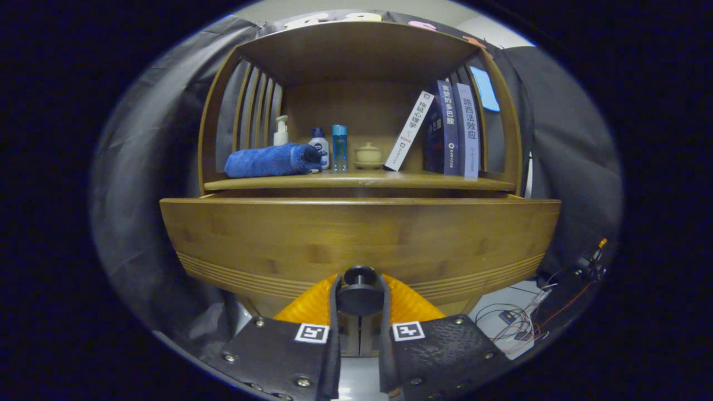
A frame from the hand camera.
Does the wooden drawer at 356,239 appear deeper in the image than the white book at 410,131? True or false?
false
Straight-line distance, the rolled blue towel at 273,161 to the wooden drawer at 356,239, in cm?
22.4
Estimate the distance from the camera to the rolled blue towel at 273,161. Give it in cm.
27.2
